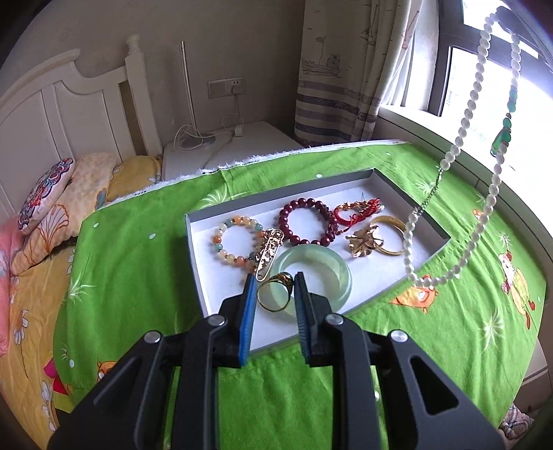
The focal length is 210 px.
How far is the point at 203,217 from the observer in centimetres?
24.4

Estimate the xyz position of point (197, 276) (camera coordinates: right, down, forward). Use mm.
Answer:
(-71, 44, 180)

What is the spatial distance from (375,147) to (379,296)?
0.395 metres

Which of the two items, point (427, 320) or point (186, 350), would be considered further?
point (427, 320)

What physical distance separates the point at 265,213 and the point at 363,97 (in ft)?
1.818

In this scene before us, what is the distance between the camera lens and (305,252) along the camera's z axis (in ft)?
0.696

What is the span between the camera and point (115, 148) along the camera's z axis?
2.282 feet

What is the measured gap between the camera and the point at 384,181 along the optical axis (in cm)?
29.4

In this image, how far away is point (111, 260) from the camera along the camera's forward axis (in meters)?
0.219

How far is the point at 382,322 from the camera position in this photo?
172 mm

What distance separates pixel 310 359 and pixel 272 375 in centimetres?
10.6

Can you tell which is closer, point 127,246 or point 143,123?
point 127,246

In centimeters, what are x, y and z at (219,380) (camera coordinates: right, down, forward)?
(-4.6, 12.5, 13.8)

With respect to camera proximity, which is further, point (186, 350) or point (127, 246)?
point (127, 246)

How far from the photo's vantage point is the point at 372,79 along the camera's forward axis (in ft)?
1.555

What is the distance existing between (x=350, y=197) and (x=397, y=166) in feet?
0.605

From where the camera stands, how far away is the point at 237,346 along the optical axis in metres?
0.069

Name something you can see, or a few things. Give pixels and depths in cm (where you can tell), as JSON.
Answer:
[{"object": "gold pin", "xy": [268, 254], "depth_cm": 21.5}, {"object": "window sill", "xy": [426, 128]}, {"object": "grey jewelry tray", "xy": [380, 195]}, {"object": "gold ring", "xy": [274, 291]}, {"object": "necklace", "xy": [482, 221]}, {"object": "green cloth", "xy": [138, 262], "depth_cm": 21.8}]
